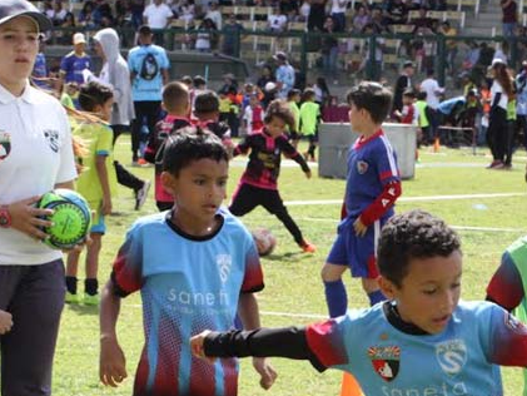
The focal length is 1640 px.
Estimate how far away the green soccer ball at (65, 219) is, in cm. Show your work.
Endpoints: (65, 189), (65, 250)
True size ≈ 26.6 cm
Size in pixels = 250 - 189 = 61 px
Depth = focal length · true size / size in pixels = 1640 · 26.6 / 61 = 715.1 cm
